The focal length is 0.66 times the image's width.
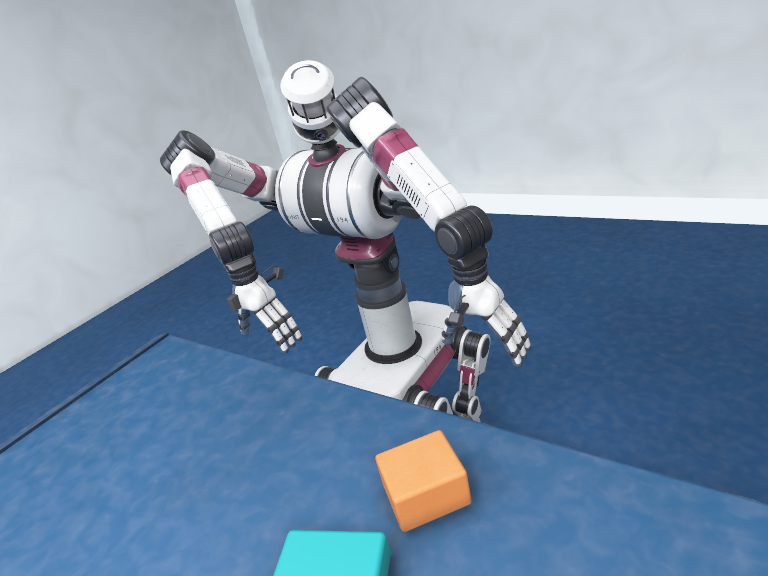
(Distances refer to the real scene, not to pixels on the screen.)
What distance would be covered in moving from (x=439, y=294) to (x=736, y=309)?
1.464 metres

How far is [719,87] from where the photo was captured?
3077 mm

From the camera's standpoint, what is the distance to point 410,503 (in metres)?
0.891

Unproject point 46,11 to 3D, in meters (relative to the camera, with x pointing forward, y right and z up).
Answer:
(3.267, -2.141, 1.754)

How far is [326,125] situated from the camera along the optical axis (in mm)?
1221

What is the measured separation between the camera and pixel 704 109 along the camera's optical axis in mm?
3173

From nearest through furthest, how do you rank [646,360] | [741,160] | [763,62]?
[646,360]
[763,62]
[741,160]

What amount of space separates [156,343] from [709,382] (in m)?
2.084

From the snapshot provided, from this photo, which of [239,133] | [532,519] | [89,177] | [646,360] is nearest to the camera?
[532,519]

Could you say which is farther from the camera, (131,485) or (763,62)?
(763,62)

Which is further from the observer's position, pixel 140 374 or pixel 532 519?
pixel 140 374

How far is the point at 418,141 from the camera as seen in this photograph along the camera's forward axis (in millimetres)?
4368

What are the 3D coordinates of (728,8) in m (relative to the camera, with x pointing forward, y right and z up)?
(2.872, 1.920, 1.558)

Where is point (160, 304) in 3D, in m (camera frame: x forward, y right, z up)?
(3.699, -1.605, -0.118)

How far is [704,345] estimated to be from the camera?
2.234 m

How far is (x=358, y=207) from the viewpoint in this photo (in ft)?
4.122

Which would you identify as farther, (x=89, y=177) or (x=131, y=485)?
(x=89, y=177)

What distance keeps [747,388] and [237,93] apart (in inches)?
168.16

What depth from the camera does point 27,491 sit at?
3.986 ft

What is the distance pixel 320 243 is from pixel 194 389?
2.716m

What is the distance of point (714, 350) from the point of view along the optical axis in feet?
7.204

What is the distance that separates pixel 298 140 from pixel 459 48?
193.9cm

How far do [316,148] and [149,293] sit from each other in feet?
10.103
